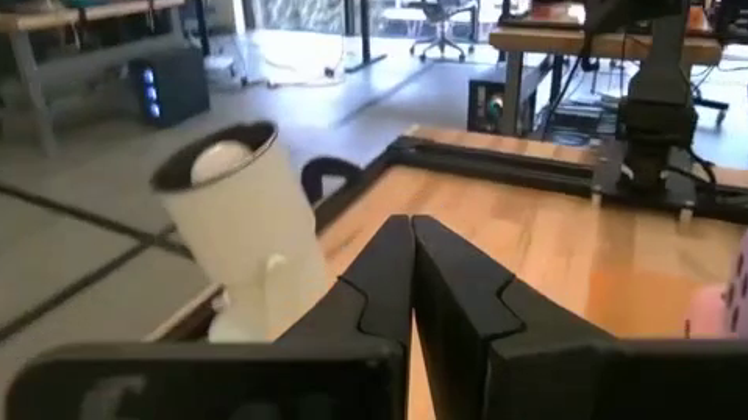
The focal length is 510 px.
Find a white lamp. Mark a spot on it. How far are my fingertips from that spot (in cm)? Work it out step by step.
Where the fingertips would meet: at (415, 232), depth ≈ 11.0 cm
White lamp: at (225, 183), depth ≈ 36.6 cm
Forward = object depth - fingertip depth = 36.6 - 11.0 = 25.6 cm
Right of the fingertips ≈ -11.4 cm
Down from the fingertips ≈ 0.9 cm
Total distance = sqrt(forward^2 + right^2 + down^2) = sqrt(25.6^2 + (-11.4)^2 + 0.9^2) = 28.0 cm
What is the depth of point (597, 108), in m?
2.820
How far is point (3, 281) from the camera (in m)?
1.950
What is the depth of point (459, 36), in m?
4.753
